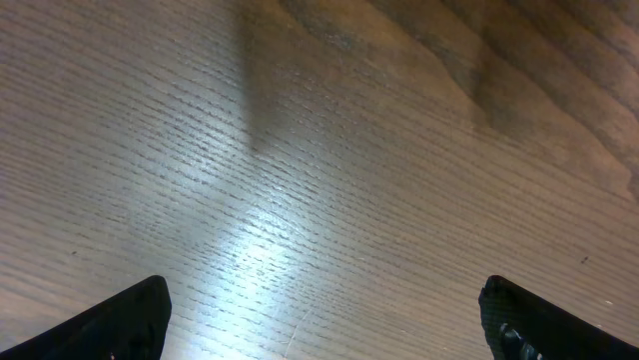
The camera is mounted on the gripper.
What's the z-distance of point column 29, row 26 from the camera in cm? Use a full sentence.
In this image, the depth of point column 29, row 26 is roughly 11.8 cm.
Are the camera and point column 27, row 197 separated by more than 20 cm? Write 1 for yes and 0 for no.
0
How much farther than point column 234, row 172 is point column 231, row 304 from the camera in cm? Use a full sentence.
Along the optical axis, point column 231, row 304 is offset behind point column 234, row 172 by 3.0 cm.
Point column 493, row 109 is how far from the camera in cm? Use a full sentence.
Relative to the camera, point column 493, row 109 sits at a depth of 13.5 cm.
How far is point column 366, row 79 from where the picture was taken in cm? Use a full sentence.
The range from the camera to point column 366, row 79 is 12.9 cm.
